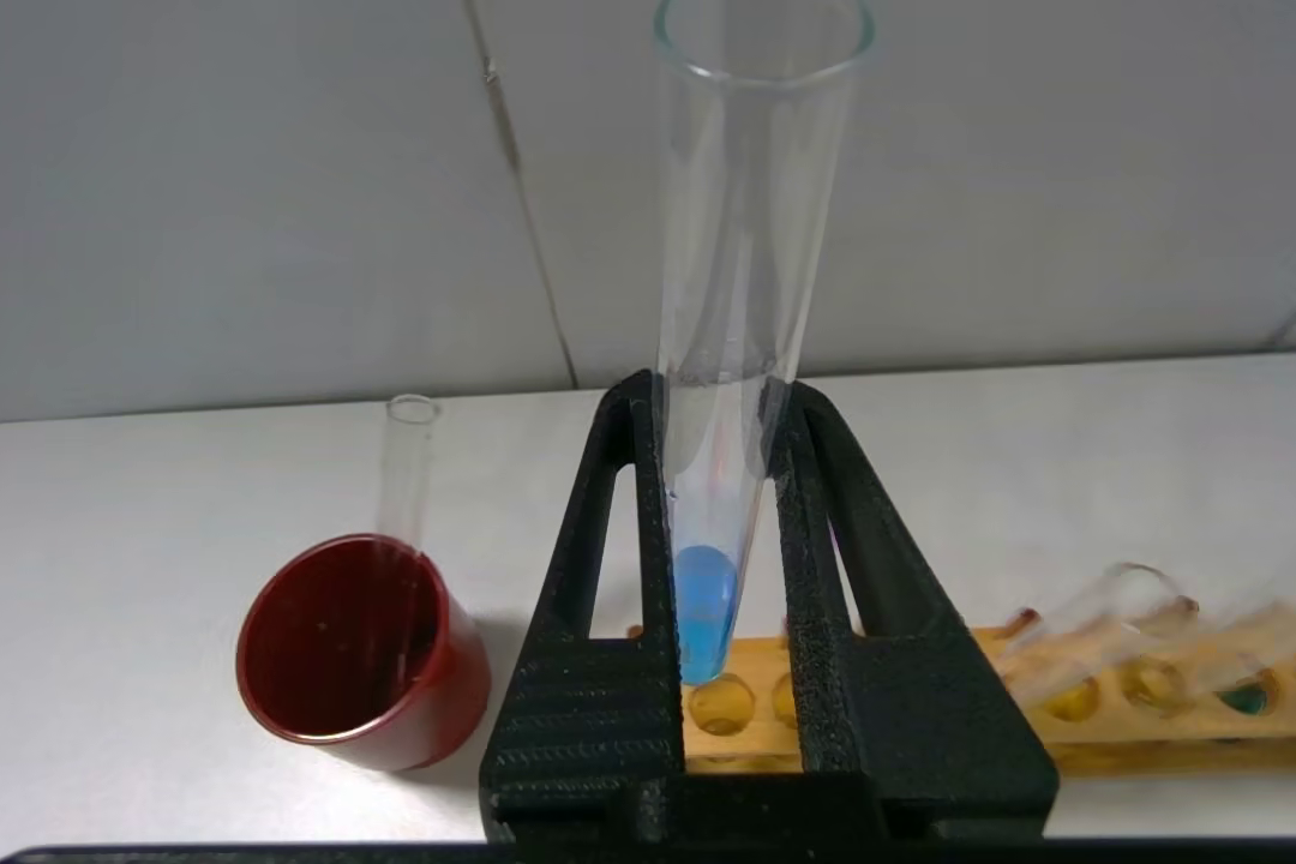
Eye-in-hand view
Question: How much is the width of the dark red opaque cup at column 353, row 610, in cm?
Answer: 10.5

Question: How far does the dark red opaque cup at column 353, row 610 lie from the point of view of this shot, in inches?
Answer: 13.6

